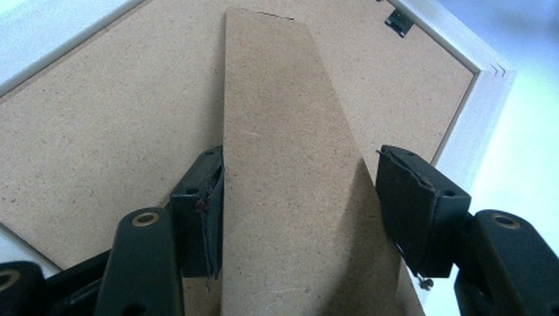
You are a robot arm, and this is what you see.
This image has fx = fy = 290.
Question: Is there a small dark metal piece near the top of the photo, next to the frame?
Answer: Yes, there is a small dark piece by the frame near the top right.

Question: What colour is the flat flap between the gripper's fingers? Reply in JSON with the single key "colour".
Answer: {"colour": "brown"}

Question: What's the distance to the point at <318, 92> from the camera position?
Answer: 107 millimetres

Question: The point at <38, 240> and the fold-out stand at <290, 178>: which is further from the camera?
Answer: the point at <38, 240>

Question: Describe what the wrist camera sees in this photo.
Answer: Two dark gripper fingers reach in from the bottom of the view, one on each side of a tapered flap. The flap lies against a flat, speckled panel with a pale frame around its edges. Beyond the frame, the background at the right is pale and bluish.

